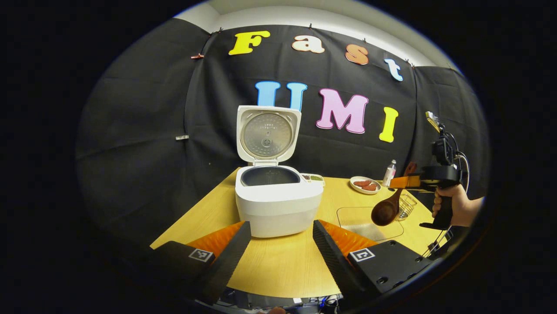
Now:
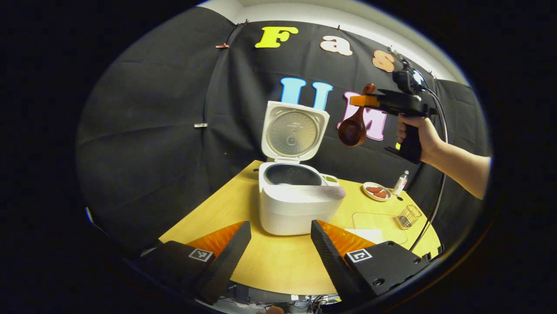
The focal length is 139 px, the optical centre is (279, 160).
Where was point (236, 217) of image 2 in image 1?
[221, 223]
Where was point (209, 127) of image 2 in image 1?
[190, 139]
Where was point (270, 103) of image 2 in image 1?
[240, 107]
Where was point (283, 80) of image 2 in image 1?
[257, 84]
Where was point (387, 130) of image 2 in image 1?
[368, 122]
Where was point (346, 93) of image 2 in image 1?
[321, 90]
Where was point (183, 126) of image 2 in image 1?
[165, 139]
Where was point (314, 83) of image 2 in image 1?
[288, 84]
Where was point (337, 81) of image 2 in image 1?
[311, 80]
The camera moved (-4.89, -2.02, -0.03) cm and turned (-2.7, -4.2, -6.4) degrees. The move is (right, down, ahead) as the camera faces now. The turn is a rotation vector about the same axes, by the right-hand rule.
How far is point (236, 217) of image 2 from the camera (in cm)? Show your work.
In image 1: (221, 223)
Lens distortion: too large to triangulate
Estimated depth ≈ 43.0 cm
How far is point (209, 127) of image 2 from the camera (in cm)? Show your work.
In image 1: (190, 139)
Lens distortion: too large to triangulate
Estimated depth ≈ 87.6 cm
